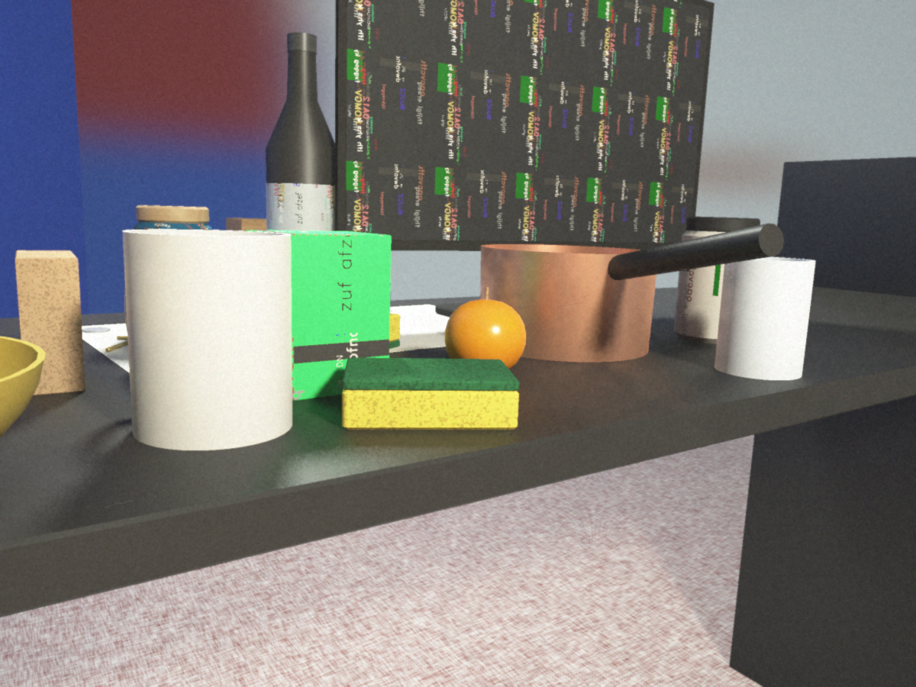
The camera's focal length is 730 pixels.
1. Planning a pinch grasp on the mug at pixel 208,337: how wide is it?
0.083m
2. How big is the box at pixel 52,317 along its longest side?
0.094m
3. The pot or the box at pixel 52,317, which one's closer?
The box
